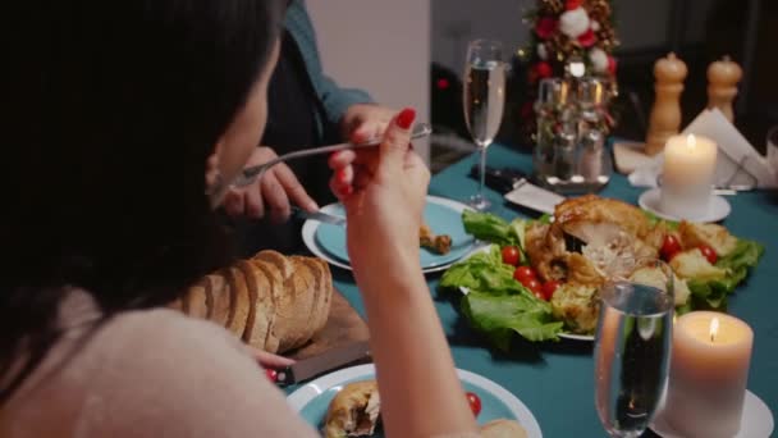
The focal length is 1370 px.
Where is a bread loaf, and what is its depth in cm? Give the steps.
Position in the image: (265, 300)
Edges: (170, 305), (330, 299)
Span in pixels = sqrt((330 - 170)**2 + (305 - 299)**2) = 160 px
Real span ~ 17.0 cm
Depth = focal length * real span / span in pixels = 1370 * 17.0 / 160 = 145.6 cm
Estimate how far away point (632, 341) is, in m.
1.24
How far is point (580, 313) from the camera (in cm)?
146.9
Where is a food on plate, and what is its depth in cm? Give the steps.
Position in the image: (586, 267)
Edges: (440, 282), (763, 246)
Span in pixels = sqrt((763 - 440)**2 + (282 - 246)**2) = 325 px
Real span ~ 37.4 cm
Depth = focal length * real span / span in pixels = 1370 * 37.4 / 325 = 157.7 cm
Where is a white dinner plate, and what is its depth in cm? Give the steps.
Position in the image: (436, 227)
Edges: (303, 241), (472, 238)
Span in pixels = sqrt((472 - 303)**2 + (241 - 238)**2) = 169 px
Real span ~ 21.0 cm
Depth = focal length * real span / span in pixels = 1370 * 21.0 / 169 = 170.2 cm
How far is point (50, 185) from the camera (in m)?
1.03
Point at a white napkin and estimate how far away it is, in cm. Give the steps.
Position in the image: (724, 158)
Edges: (632, 172), (765, 159)
Span in pixels = sqrt((765 - 632)**2 + (172 - 159)**2) = 134 px
Real span ~ 18.6 cm
Depth = focal length * real span / span in pixels = 1370 * 18.6 / 134 = 190.2 cm
